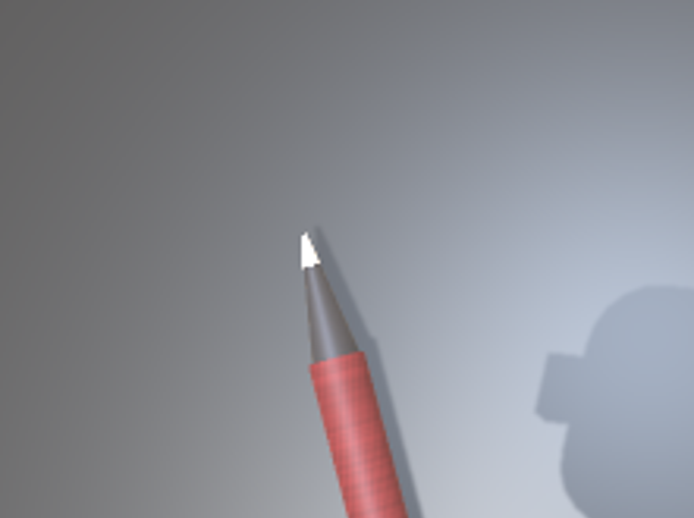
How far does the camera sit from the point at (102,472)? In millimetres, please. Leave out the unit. 234
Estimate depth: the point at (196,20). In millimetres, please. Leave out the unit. 232
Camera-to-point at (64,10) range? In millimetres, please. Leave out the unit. 239
